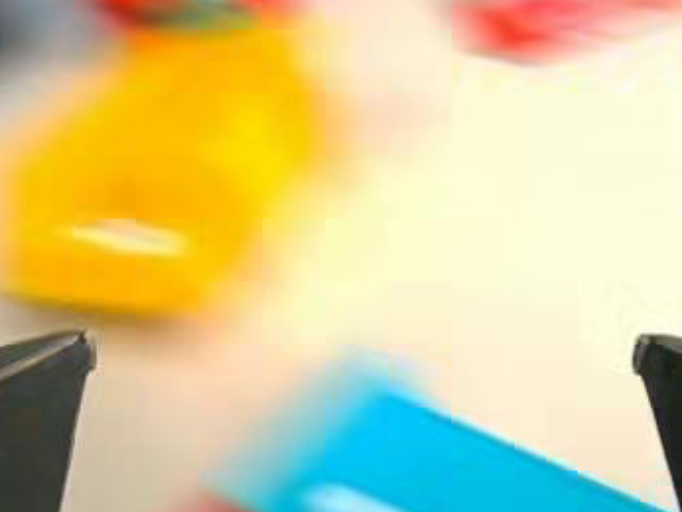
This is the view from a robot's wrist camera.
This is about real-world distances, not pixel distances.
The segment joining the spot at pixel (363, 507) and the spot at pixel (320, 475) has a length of 2.0 centimetres.
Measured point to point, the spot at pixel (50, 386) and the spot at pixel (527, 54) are 48.9 centimetres apart.
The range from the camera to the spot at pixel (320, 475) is 23.4 centimetres.
